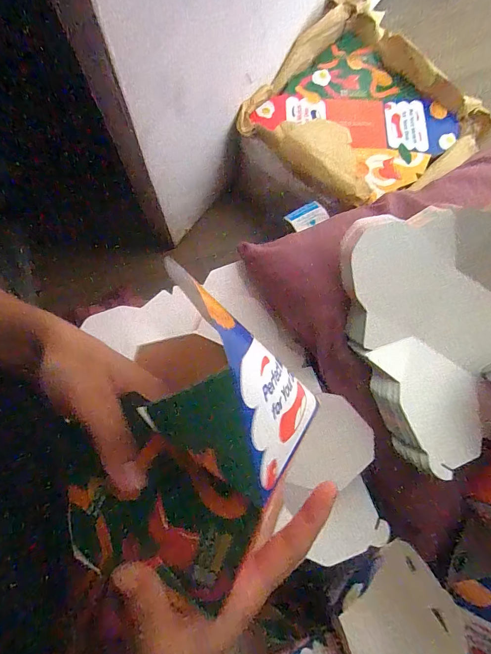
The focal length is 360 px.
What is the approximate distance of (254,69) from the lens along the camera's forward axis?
0.473 meters

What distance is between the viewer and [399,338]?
377 millimetres

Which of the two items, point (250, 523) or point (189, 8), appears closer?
point (250, 523)

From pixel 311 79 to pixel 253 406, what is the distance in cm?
58.2

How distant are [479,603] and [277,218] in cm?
47.6

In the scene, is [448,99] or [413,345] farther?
[448,99]

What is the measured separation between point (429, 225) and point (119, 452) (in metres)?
0.355

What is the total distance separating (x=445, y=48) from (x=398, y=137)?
0.443 meters

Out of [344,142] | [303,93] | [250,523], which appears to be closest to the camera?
[250,523]

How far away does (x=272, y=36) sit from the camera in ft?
1.495

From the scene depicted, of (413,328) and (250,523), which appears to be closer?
(250,523)

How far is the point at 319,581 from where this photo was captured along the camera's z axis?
0.371 metres

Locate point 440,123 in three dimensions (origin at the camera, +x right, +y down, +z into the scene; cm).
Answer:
(29.5, -30.9, 53.6)

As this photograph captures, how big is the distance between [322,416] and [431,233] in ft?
0.729

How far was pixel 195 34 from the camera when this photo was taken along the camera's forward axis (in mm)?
345

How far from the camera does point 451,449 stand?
337 mm

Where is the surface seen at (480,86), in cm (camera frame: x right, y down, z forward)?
(49.3, -50.4, 74.0)

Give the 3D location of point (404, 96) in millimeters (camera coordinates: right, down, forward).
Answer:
(243, -352, 539)

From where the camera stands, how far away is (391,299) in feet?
1.223

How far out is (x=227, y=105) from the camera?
1.553 ft

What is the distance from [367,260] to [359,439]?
183mm

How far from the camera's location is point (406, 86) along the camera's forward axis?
53.9cm

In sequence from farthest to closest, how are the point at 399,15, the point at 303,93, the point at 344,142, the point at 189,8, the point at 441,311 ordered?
the point at 399,15, the point at 303,93, the point at 344,142, the point at 441,311, the point at 189,8
